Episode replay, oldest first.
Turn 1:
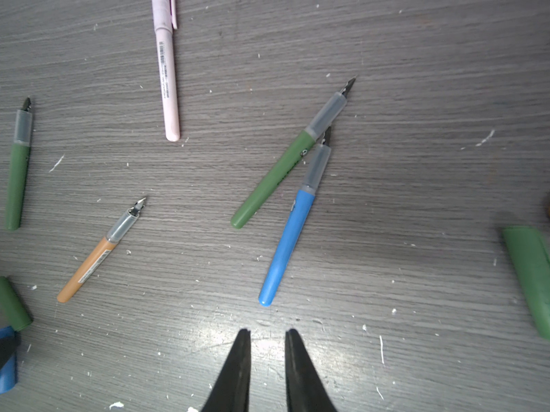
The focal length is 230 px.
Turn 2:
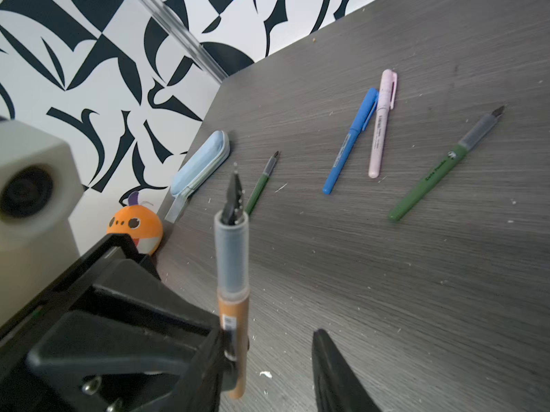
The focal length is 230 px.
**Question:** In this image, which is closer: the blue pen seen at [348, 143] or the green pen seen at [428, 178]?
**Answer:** The green pen.

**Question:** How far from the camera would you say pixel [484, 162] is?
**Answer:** 0.191m.

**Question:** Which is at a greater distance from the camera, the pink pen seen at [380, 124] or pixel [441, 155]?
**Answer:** The pink pen seen at [380, 124].

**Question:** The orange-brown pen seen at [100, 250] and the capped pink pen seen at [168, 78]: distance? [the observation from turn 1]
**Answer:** 0.143m.

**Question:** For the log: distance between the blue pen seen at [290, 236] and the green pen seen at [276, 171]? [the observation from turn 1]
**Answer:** 0.042m.

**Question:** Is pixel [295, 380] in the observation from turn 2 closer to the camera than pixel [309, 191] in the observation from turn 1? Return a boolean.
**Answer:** False

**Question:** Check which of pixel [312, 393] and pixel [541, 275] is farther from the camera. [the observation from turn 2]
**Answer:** Pixel [312, 393].

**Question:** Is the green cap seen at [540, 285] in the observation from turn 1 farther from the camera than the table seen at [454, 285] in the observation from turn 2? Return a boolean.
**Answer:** False

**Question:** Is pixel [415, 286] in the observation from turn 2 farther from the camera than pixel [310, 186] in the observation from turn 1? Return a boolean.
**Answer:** True

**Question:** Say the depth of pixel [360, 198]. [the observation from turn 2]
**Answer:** 0.250m.

